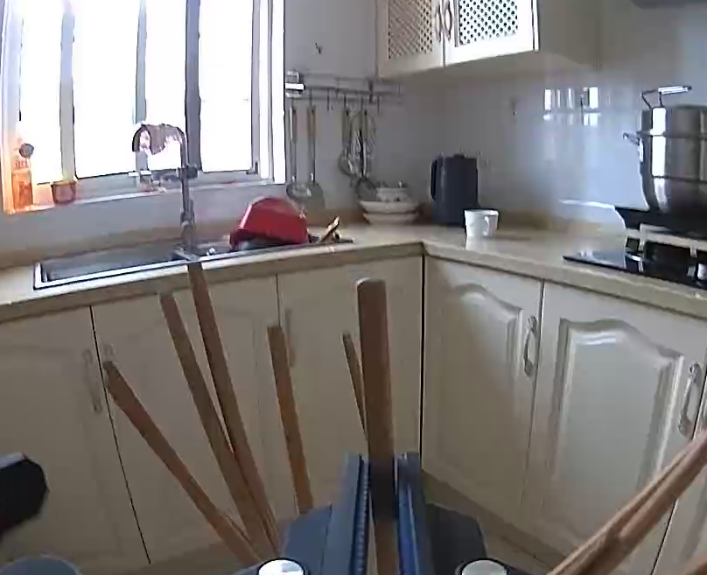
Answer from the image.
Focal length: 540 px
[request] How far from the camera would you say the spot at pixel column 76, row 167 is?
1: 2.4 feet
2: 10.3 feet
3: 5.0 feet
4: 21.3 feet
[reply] 3
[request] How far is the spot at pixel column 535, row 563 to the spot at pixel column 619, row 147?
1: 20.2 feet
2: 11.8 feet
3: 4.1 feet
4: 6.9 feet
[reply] 3
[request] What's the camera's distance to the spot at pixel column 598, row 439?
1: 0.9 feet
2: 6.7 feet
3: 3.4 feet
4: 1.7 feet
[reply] 3
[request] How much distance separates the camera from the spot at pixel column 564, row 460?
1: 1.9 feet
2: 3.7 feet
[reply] 2
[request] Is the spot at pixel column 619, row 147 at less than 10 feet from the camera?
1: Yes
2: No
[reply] 1
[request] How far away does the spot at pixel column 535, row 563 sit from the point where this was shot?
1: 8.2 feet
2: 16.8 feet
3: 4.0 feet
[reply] 3
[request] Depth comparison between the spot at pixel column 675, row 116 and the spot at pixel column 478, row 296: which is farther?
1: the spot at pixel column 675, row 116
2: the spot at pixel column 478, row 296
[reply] 2
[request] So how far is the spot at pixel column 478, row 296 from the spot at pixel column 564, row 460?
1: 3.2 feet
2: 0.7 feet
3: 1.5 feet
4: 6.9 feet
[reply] 3
